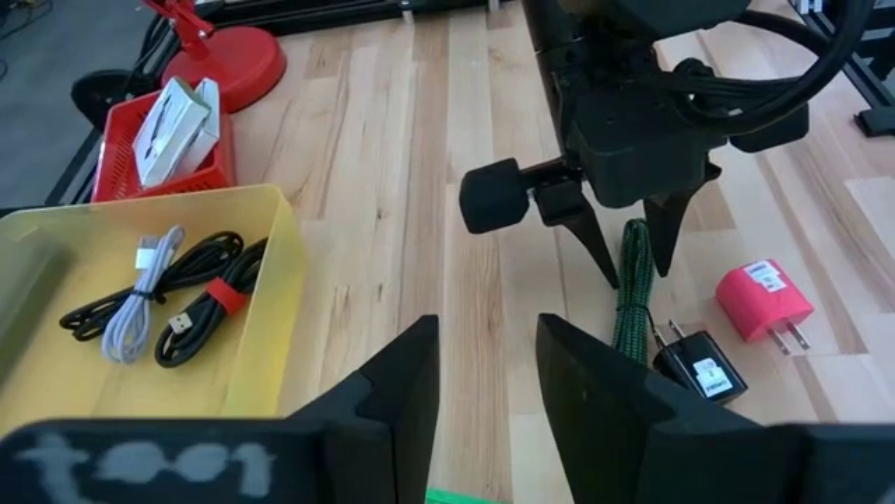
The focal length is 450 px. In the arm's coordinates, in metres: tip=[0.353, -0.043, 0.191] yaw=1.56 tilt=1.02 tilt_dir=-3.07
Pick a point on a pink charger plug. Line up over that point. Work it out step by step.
Pink charger plug: pixel (765, 305)
Going straight down, the gripper lands at: (513, 495)
Offset right in the image ≈ 0.159 m
Offset up in the image ≈ 0.092 m
Image right, in the arm's axes = (cos(yaw), sin(yaw)) = (cos(1.56), sin(1.56)) = (0.011, 1.000)
Image up, in the arm's axes = (-sin(yaw), cos(yaw)) = (-1.000, 0.011)
Move = offset right × image right + offset up × image up = 0.159 × (0.011, 1.000) + 0.092 × (-1.000, 0.011) = (-0.090, 0.160) m
Goal = tip + move = (0.353, -0.043) + (-0.090, 0.160) = (0.263, 0.117) m
Length of the move = √((-0.090)² + 0.160²) = 0.184 m
Lined up already (within 0.02 m)? 0.184 ≥ 0.02, so no
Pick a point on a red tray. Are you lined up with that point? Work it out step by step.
Red tray: pixel (116, 186)
Going straight down, the gripper lands at: (513, 495)
Offset right in the image ≈ -0.330 m
Offset up in the image ≈ 0.241 m
Image right, in the arm's axes = (cos(yaw), sin(yaw)) = (cos(1.56), sin(1.56)) = (0.011, 1.000)
Image up, in the arm's axes = (-sin(yaw), cos(yaw)) = (-1.000, 0.011)
Move = offset right × image right + offset up × image up = -0.330 × (0.011, 1.000) + 0.241 × (-1.000, 0.011) = (-0.245, -0.327) m
Goal = tip + move = (0.353, -0.043) + (-0.245, -0.327) = (0.108, -0.370) m
Length of the move = √((-0.245)² + (-0.327)²) = 0.409 m
Lined up (within 0.02 m)? 0.409 ≥ 0.02, so no
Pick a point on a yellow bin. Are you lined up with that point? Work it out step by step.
Yellow bin: pixel (63, 384)
Going straight down, the gripper lands at: (513, 495)
Offset right in the image ≈ -0.340 m
Offset up in the image ≈ 0.083 m
Image right, in the arm's axes = (cos(yaw), sin(yaw)) = (cos(1.56), sin(1.56)) = (0.011, 1.000)
Image up, in the arm's axes = (-sin(yaw), cos(yaw)) = (-1.000, 0.011)
Move = offset right × image right + offset up × image up = -0.340 × (0.011, 1.000) + 0.083 × (-1.000, 0.011) = (-0.087, -0.339) m
Goal = tip + move = (0.353, -0.043) + (-0.087, -0.339) = (0.266, -0.382) m
Length of the move = √((-0.087)² + (-0.339)²) = 0.350 m
Lined up (within 0.02 m)? 0.350 ≥ 0.02, so no
